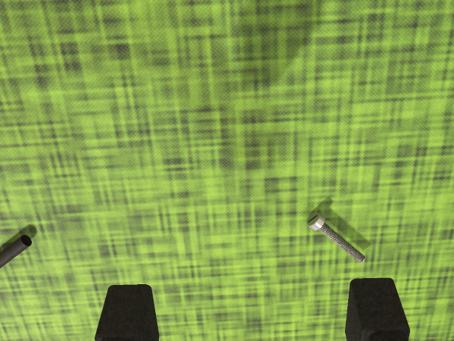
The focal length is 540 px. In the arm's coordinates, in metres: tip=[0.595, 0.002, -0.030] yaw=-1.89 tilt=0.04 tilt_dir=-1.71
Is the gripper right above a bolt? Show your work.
Bolt: pixel (320, 224)
Spot straight below the gripper: (242, 195)
Gap right in the image: about 0.025 m
Gap up in the image: about -0.008 m
Image right, in the arm's axes = (cos(yaw), sin(yaw)) = (cos(-1.89), sin(-1.89)) = (-0.314, -0.949)
Image up, in the arm's axes = (-sin(yaw), cos(yaw)) = (0.949, -0.314)
Move = gap right * image right + gap up * image up = 0.025 * (-0.314, -0.949) + (-0.008) * (0.949, -0.314) = (-0.015, -0.021) m
Goal = tip + move = (0.595, 0.002) + (-0.015, -0.021) = (0.580, -0.019) m
Length of the move = sqrt((-0.015)^2 + (-0.021)^2) = 0.026 m
Lined up (within 0.02 m)? 0.026 >= 0.02, so no
